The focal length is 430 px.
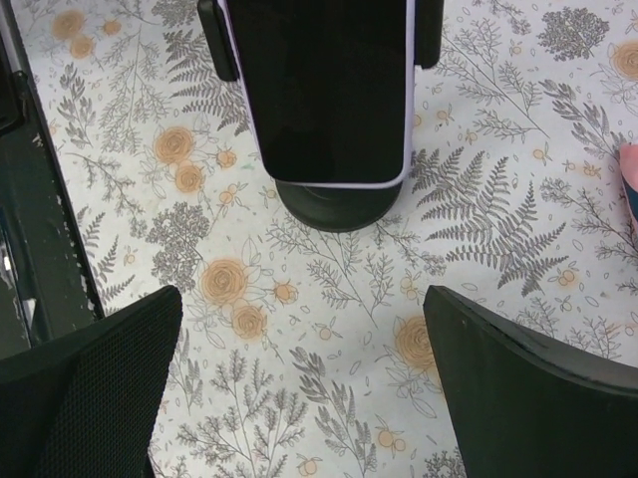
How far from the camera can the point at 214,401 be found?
33.9cm

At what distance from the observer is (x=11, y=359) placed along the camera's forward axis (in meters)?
0.08

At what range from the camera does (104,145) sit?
0.42 meters

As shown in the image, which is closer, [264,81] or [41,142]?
[264,81]

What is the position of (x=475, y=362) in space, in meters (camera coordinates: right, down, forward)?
(0.039, 0.031, 0.108)

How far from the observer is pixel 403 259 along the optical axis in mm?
357

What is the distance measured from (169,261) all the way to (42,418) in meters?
0.32

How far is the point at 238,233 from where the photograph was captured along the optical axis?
0.38 meters

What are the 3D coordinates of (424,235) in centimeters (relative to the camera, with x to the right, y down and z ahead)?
(8.7, -0.3, 36.2)

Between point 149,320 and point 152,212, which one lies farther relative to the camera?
point 152,212

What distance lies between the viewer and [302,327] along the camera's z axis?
35.0cm

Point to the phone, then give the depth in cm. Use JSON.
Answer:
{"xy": [324, 90], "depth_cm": 18.8}

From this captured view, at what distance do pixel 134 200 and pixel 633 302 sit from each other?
1.400ft

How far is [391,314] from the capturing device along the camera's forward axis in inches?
13.61

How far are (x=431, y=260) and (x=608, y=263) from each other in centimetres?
13.5

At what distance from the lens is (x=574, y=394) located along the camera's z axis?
0.225ft

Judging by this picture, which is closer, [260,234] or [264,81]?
[264,81]

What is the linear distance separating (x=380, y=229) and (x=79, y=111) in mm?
332
